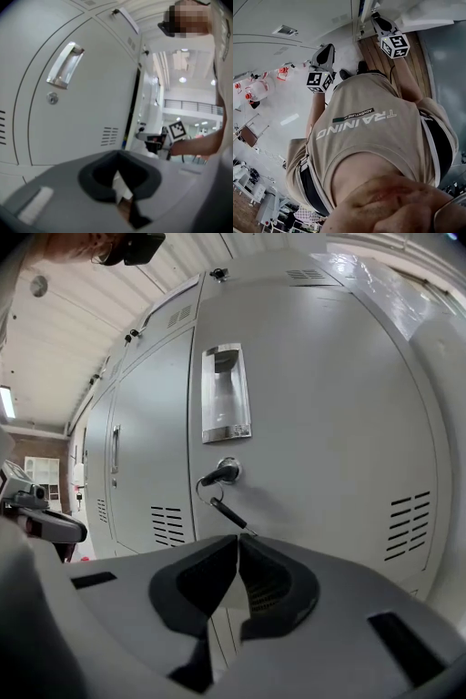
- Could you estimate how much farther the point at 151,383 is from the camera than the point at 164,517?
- 0.037 m
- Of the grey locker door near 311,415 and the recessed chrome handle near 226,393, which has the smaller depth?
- the grey locker door
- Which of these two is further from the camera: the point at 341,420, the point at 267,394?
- the point at 267,394
